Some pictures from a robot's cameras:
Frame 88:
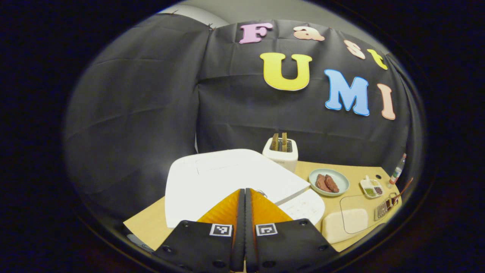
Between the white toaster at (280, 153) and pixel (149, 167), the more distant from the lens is pixel (149, 167).
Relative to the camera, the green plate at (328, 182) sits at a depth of 15.4 inches.
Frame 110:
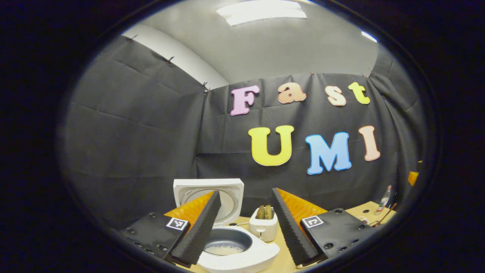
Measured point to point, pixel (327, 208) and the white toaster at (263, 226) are 21.3 inches apart.
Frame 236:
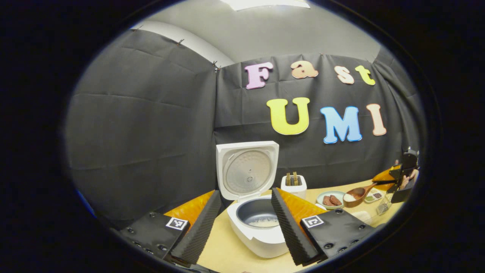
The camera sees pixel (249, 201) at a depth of 17.3 inches.
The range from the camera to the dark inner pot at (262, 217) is 16.7 inches.
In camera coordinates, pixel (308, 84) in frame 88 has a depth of 22.7 inches.
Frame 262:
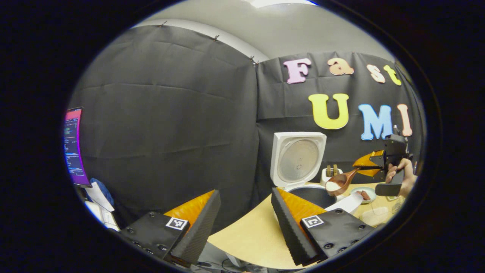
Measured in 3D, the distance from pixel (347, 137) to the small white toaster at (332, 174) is 15.4 inches.
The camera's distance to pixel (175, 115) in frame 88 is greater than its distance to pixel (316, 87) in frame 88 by 7.5 inches.
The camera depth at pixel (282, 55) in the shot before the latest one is 36.4 inches.
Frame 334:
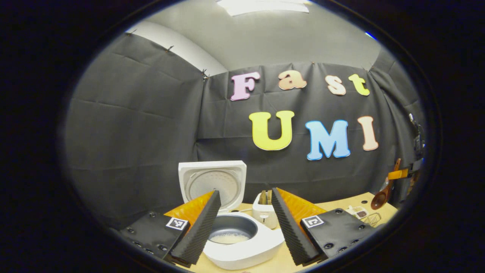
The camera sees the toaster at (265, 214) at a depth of 17.5 inches.
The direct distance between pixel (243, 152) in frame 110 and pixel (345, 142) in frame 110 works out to 30.5 inches.
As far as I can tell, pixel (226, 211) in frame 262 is 33.3 inches from the camera.
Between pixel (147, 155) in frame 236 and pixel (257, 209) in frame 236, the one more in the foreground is pixel (257, 209) in frame 236.
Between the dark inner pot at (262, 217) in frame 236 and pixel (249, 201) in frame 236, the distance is 4.9 inches.
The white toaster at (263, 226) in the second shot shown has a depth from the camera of 15.4 inches.
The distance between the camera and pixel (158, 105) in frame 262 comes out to 20.7 inches.
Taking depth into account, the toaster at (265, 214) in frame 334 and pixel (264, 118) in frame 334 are 28.5 inches apart.
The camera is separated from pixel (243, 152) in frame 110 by 36.1 inches.
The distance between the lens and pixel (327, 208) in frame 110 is 21.5 inches.
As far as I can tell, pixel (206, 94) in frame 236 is 42.6 inches from the camera.
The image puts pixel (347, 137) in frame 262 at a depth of 25.8 inches.
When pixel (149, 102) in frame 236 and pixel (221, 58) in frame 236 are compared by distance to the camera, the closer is pixel (149, 102) in frame 236.
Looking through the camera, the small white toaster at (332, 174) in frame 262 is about 20.2 inches away.
